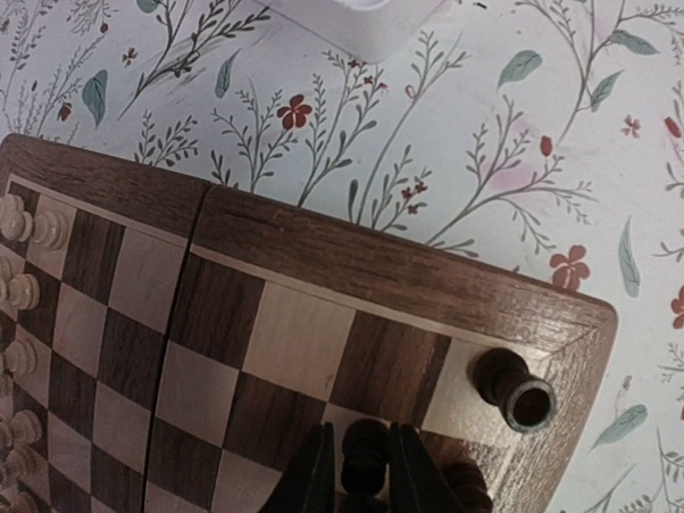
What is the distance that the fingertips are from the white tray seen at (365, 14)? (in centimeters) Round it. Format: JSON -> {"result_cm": 13}
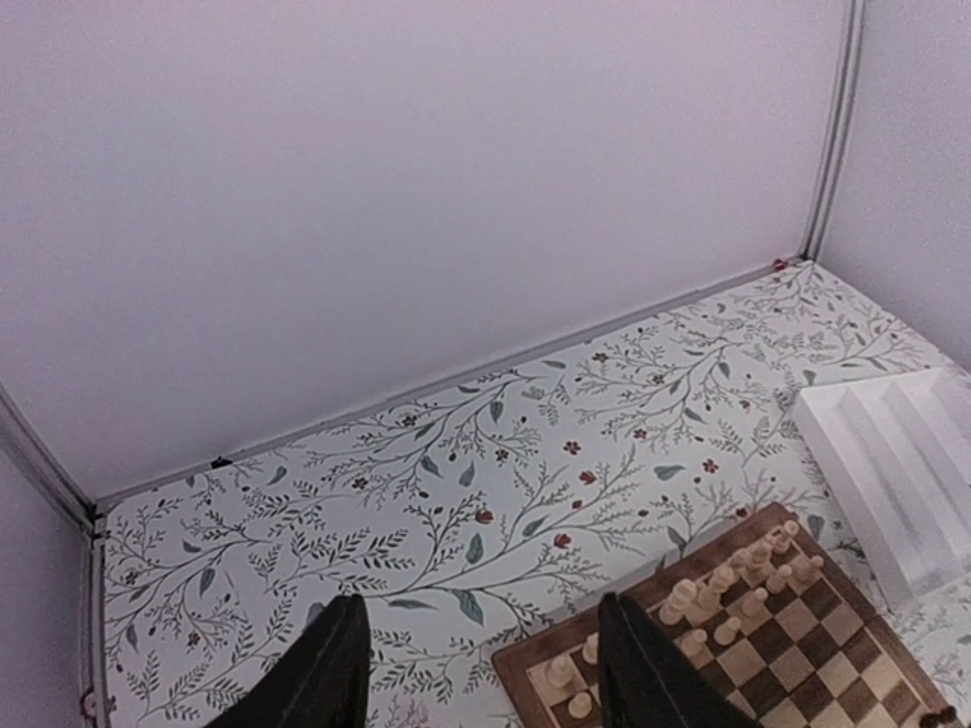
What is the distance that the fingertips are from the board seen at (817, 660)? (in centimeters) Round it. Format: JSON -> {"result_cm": 37}
